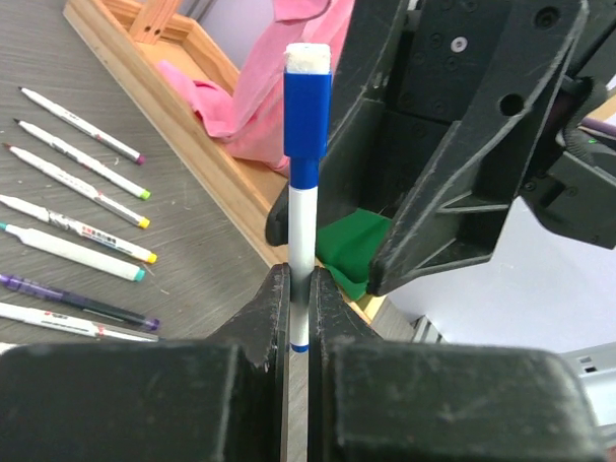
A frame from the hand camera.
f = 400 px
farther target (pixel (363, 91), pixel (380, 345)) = Pixel (363, 91).
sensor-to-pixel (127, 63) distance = 49.8 cm.
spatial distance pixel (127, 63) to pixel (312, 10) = 29.9 cm.
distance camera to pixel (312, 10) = 31.6 cm.
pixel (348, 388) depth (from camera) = 3.5 cm.
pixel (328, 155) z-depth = 14.7 cm.
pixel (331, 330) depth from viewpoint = 8.7 cm.
